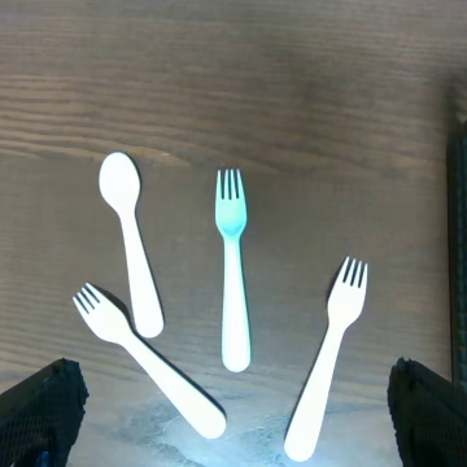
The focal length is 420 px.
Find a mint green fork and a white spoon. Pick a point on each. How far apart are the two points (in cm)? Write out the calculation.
Mint green fork: at (230, 215), depth: about 34.7 cm
White spoon: at (117, 175), depth: about 36.2 cm
Offset across the image: about 10.3 cm
Depth offset = 36.2 - 34.7 = 1.5 cm
Distance = sqrt(offset across the image^2 + depth offset^2) = sqrt(10.3^2 + 1.5^2) = 10.4 cm
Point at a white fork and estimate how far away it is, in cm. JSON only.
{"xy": [348, 293], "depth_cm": 33.0}
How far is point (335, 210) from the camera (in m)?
0.349
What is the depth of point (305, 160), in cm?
35.8
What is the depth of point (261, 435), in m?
0.322
